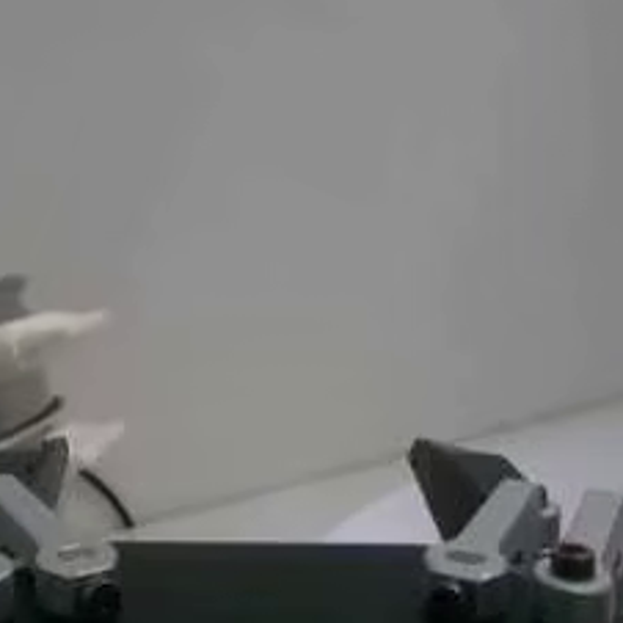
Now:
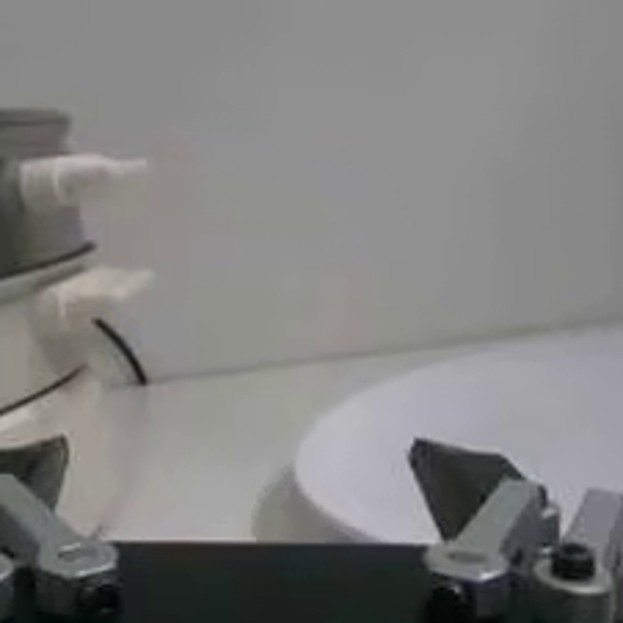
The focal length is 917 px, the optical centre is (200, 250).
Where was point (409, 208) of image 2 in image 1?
[374, 321]
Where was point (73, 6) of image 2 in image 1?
[21, 158]
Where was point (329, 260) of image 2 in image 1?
[302, 382]
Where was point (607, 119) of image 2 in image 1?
[555, 214]
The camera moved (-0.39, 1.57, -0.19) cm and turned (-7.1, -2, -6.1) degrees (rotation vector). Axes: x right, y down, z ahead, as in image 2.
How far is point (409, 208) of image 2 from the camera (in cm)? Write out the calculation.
In image 1: (374, 321)
Lens distortion: small
Corrected for the turn = (374, 321) rotated by (7.1, 2, 6.1) degrees = (404, 227)
Shift in y = 227 - 208 = 19 px
Pixels from centre = 227 - 250 = -23 px
Depth = (focal length × move down - pixels from centre × move ahead) / shift = (917 × 1.57 - (-23) × (-0.19)) / 19 = (1439.69 - 4.37) / 19 = 1435.32 / 19 = 75.5 cm
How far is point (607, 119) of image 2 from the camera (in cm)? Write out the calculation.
In image 1: (555, 214)
Lens distortion: small
Corrected for the turn = (555, 214) rotated by (7.1, 2, 6.1) degrees = (604, 139)
Shift in y = 139 - 119 = 20 px
Pixels from centre = 139 - 250 = -111 px
Depth = (focal length × move down - pixels from centre × move ahead) / shift = (917 × 1.57 - (-111) × (-0.19)) / 20 = (1439.69 - 21.09) / 20 = 1418.6 / 20 = 70.9 cm
